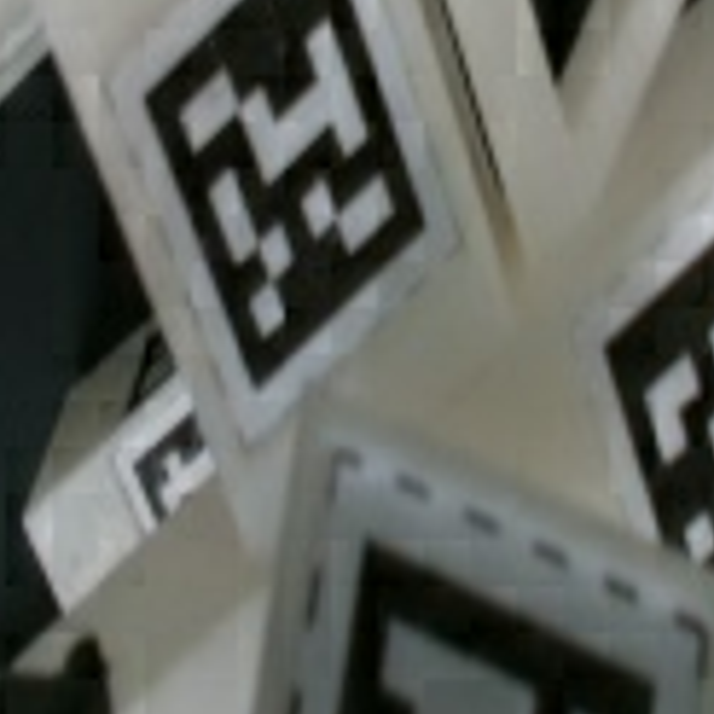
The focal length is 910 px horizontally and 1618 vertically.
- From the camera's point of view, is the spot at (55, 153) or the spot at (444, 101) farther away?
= spot at (55, 153)
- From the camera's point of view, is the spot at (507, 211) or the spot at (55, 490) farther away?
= spot at (55, 490)
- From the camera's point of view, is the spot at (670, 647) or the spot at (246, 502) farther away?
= spot at (246, 502)
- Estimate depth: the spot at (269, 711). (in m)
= 0.058
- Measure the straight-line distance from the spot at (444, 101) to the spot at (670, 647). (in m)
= 0.036
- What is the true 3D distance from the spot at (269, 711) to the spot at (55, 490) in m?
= 0.111
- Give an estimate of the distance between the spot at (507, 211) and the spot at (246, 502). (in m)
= 0.030
